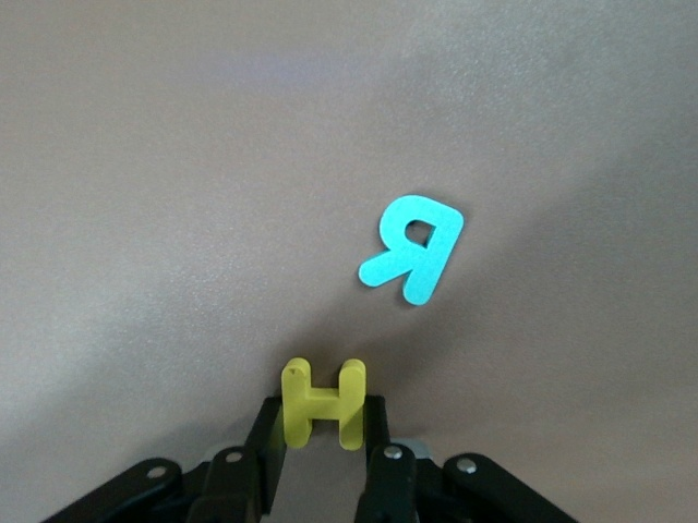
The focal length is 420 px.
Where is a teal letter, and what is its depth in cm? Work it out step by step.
Pixel: (422, 262)
Opposite edges: (398, 276), (432, 199)
Apparent span = sqrt((432 - 398)**2 + (276 - 199)**2) = 84 px
Actual span ~ 2.7 cm
Depth = focal length * actual span / apparent span = 420 * 2.7 / 84 = 13.5 cm
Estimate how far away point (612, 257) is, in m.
0.141
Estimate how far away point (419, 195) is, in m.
0.143
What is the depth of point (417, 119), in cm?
13.9
